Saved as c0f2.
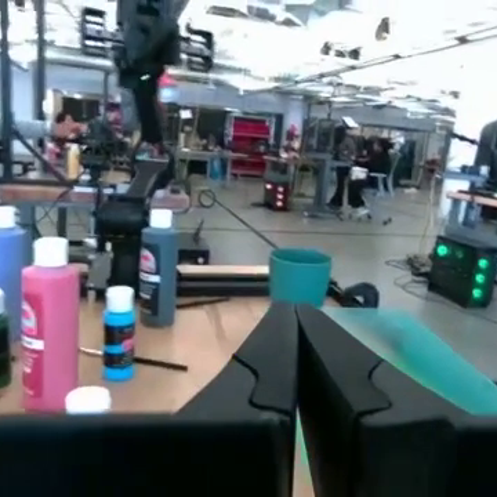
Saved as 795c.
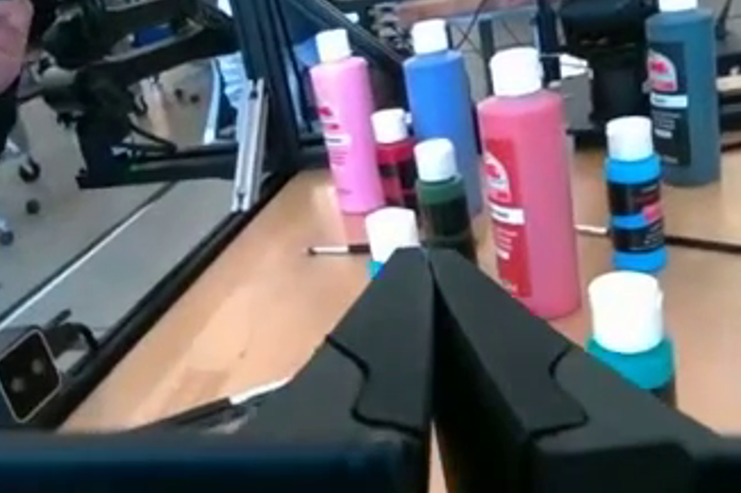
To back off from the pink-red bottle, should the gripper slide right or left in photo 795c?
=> left
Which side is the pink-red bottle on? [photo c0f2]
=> left
